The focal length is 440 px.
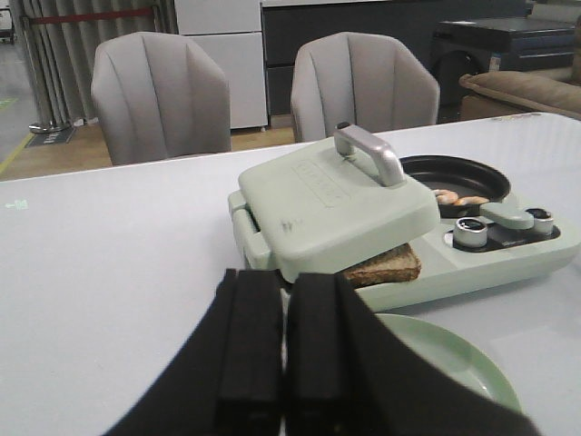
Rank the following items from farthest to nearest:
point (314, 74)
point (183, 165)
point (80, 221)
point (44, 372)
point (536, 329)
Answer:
point (314, 74) → point (183, 165) → point (80, 221) → point (536, 329) → point (44, 372)

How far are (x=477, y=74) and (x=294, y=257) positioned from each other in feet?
6.783

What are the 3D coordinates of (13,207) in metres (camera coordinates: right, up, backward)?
(-0.458, -0.016, -0.740)

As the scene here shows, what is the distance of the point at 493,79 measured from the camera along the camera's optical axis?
1.830 meters

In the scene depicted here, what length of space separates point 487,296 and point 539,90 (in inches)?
56.19

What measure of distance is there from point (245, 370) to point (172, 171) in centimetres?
81.4

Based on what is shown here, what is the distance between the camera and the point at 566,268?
0.534m

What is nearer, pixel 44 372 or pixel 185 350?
pixel 185 350

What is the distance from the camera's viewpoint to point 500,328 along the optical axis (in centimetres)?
44.9

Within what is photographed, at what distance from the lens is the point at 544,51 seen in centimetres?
201.1

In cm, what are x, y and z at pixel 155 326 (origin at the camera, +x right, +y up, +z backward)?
(-14.2, -13.5, -46.8)

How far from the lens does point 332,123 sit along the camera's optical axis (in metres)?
1.477

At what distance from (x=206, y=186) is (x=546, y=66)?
1.889 m

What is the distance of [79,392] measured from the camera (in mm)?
395

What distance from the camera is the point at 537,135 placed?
0.959 metres

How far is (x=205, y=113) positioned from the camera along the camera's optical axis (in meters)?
1.737

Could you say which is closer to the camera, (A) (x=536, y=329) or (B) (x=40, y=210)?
(A) (x=536, y=329)

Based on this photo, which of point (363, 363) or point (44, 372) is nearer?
point (363, 363)

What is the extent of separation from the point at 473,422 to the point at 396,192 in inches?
15.12

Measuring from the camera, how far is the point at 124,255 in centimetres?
59.7

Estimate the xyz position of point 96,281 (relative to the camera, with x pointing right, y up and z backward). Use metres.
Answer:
(-0.237, -0.101, -0.545)

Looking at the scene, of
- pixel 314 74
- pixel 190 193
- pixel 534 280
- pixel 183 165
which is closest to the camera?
pixel 534 280

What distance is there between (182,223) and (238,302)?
0.591 meters
